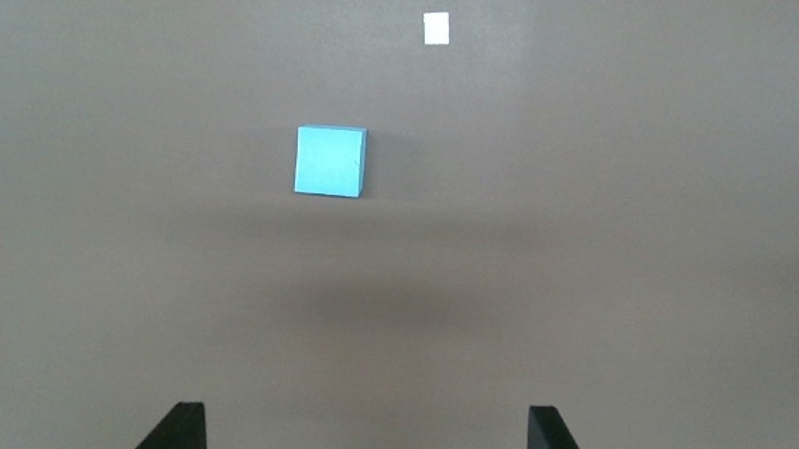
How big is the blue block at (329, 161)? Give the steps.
Actual size: about 6.5 cm
Edge pixels: (328, 195), (332, 126)
Size in the image = sqrt((332 - 328)^2 + (195 - 126)^2) = 69 px
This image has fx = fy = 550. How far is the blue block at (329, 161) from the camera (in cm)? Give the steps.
Depth = focal length * actual size / size in the image = 550 * 6.5 / 69 = 51.8 cm
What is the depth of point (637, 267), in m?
0.590
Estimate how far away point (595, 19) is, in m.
0.543
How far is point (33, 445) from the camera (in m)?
0.627
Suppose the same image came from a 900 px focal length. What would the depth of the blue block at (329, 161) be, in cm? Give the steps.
Depth = focal length * actual size / size in the image = 900 * 6.5 / 69 = 84.8 cm
